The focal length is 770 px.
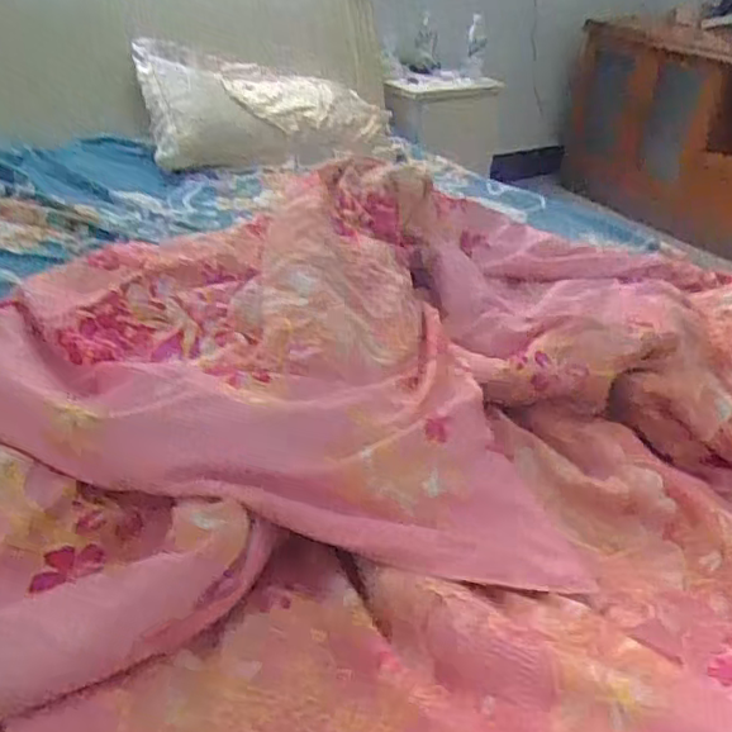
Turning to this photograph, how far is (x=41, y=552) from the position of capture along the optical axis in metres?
0.646

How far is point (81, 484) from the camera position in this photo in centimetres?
69.3

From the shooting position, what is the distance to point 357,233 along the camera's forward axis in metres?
1.094

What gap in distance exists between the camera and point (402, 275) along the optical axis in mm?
1073

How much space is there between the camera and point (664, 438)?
35.95 inches

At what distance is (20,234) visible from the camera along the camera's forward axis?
1391 mm

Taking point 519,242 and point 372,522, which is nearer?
point 372,522

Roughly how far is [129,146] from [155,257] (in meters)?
0.881

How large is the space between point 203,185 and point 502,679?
1.427 metres

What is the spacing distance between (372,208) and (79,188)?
78.8 centimetres

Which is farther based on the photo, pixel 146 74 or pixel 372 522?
pixel 146 74

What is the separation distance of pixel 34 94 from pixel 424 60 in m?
1.269

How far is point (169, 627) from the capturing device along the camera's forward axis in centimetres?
61.6

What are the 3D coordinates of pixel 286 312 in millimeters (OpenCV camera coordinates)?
(-86, -59, 840)

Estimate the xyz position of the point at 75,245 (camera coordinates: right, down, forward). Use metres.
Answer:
(-0.515, -0.214, 1.362)

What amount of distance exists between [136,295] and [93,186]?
863 millimetres

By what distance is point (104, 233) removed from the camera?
4.607 ft

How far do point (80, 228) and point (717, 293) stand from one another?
44.76 inches

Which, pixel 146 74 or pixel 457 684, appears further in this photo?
pixel 146 74

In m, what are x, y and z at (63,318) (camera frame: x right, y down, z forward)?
(-0.327, -0.051, 0.832)

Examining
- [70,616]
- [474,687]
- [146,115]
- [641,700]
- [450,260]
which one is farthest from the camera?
[146,115]

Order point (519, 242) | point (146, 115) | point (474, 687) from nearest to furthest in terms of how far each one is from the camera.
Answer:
point (474, 687) < point (519, 242) < point (146, 115)

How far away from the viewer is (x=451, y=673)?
539 millimetres
